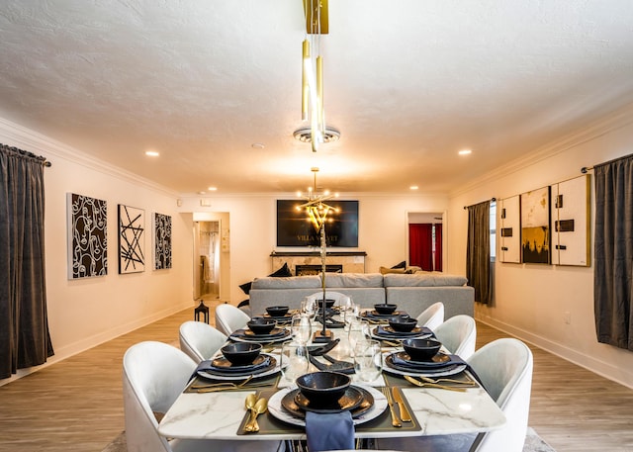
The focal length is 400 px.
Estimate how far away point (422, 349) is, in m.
1.64
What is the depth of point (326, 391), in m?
1.26
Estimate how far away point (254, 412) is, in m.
1.19
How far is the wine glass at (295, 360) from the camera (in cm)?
151.3
